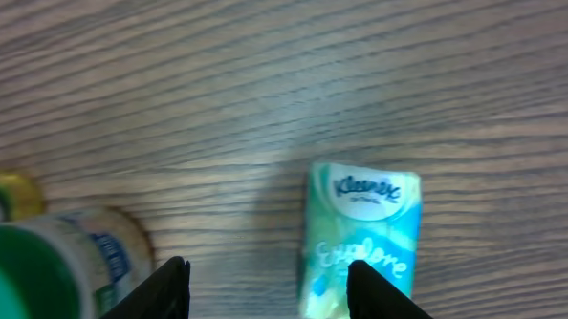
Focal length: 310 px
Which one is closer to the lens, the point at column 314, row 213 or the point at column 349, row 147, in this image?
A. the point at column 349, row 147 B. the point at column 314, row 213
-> B
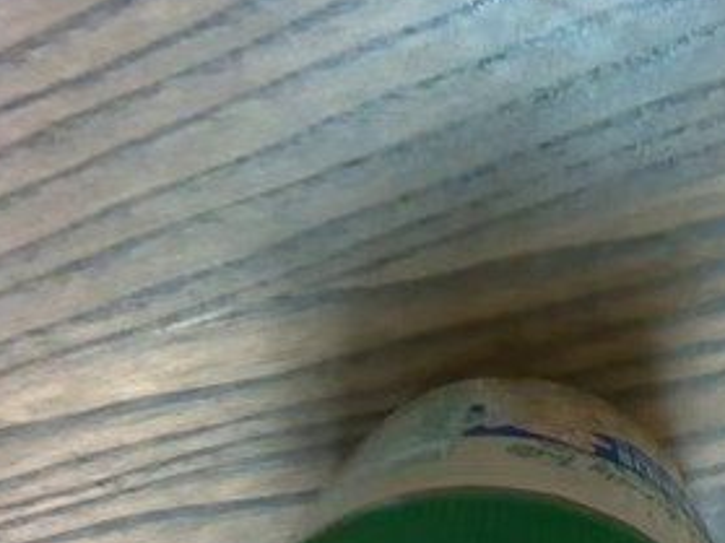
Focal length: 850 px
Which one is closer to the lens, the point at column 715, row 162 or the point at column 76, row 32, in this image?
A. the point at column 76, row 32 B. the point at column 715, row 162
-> B
